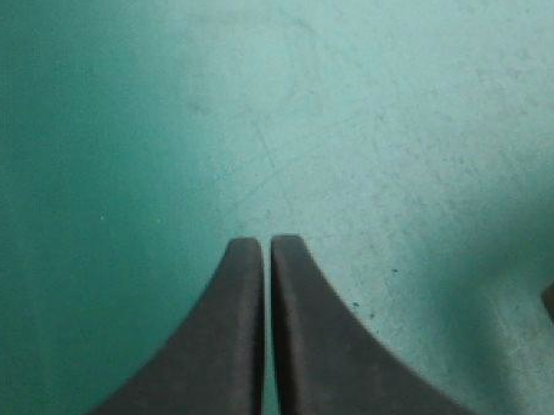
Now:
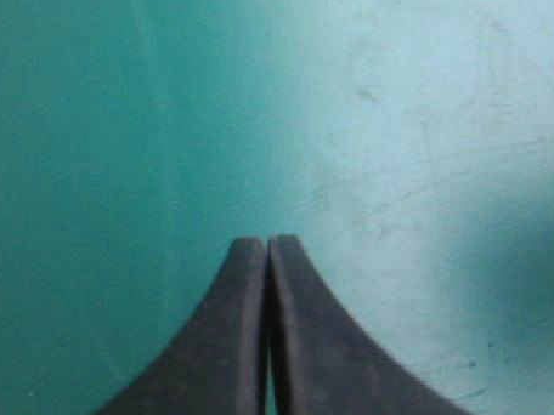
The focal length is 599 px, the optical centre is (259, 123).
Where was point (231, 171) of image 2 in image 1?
[81, 211]
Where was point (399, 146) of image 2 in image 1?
[236, 148]
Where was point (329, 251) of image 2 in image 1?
[192, 263]
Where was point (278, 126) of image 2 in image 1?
[120, 156]
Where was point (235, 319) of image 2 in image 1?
on the gripper
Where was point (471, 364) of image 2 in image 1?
hidden
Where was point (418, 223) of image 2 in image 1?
[268, 214]
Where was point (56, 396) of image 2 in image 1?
out of view
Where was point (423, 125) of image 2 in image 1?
[254, 124]
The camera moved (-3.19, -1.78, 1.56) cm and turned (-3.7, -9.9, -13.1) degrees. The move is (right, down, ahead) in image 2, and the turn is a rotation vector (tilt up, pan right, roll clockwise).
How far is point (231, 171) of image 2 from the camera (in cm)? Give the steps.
Same point in image 1: (81, 211)
Lens distortion: small
Corrected for the turn = (81, 211) rotated by (3.7, 9.9, 13.1) degrees = (179, 140)
Shift in x = 179 − 231 = -52 px
Pixels from centre = 179 − 259 = -80 px
Depth = (focal length × move right − pixels from centre × move ahead) / shift = (599 × (-3.19) − (-80) × 1.56) / (-52) = (-1910.81 − (-124.8)) / (-52) = -1786.01 / (-52) = 34.3 cm
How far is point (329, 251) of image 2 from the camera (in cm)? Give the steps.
Same point in image 1: (192, 263)
Lens distortion: small
Corrected for the turn = (192, 263) rotated by (3.7, 9.9, 13.1) degrees = (270, 215)
Shift in x = 270 − 329 = -59 px
Pixels from centre = 270 − 259 = 11 px
Depth = (focal length × move right − pixels from centre × move ahead) / shift = (599 × (-3.19) − 11 × 1.56) / (-59) = (-1910.81 − 17.16) / (-59) = -1927.97 / (-59) = 32.7 cm
